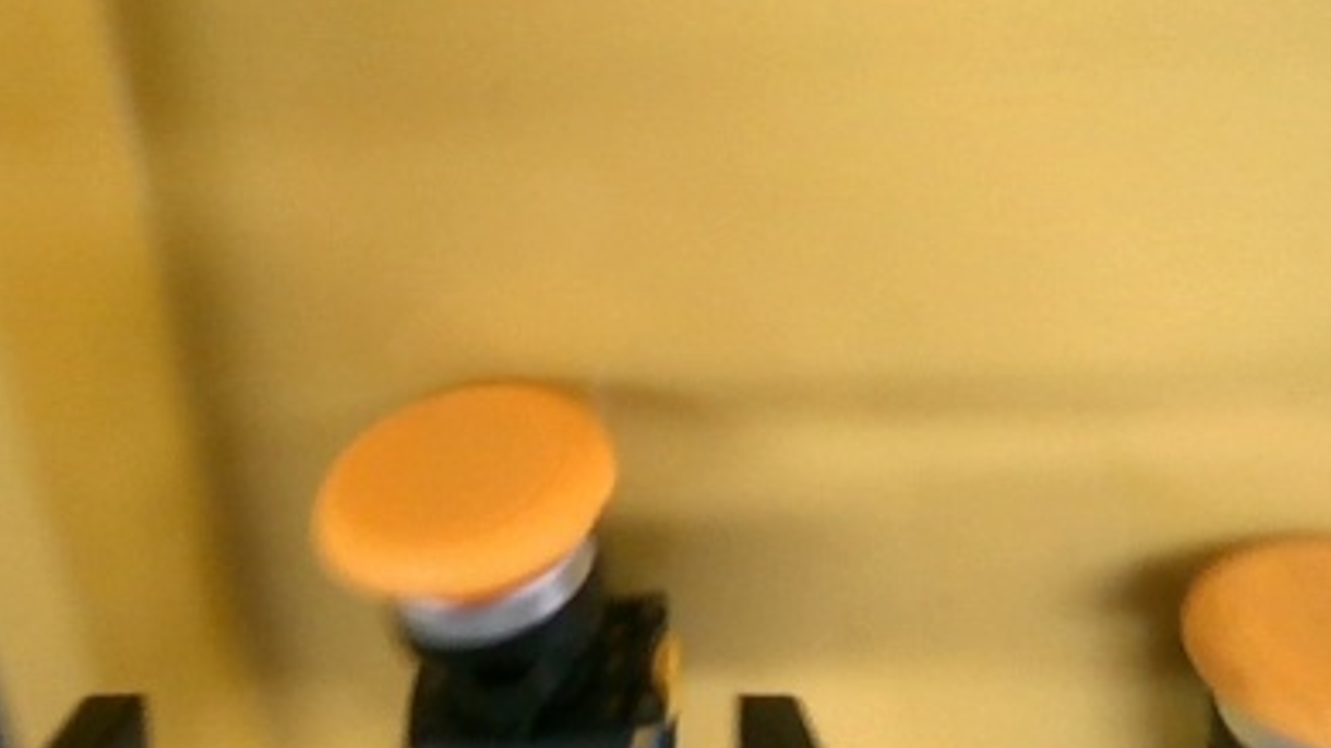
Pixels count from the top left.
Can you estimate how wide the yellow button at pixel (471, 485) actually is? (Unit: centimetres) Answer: 3.8 centimetres
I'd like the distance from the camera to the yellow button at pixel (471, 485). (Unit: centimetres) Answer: 17.1 centimetres
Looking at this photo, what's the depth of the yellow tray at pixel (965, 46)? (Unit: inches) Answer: 6.4 inches
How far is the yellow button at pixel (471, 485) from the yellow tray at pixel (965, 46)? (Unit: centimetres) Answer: 8.2 centimetres
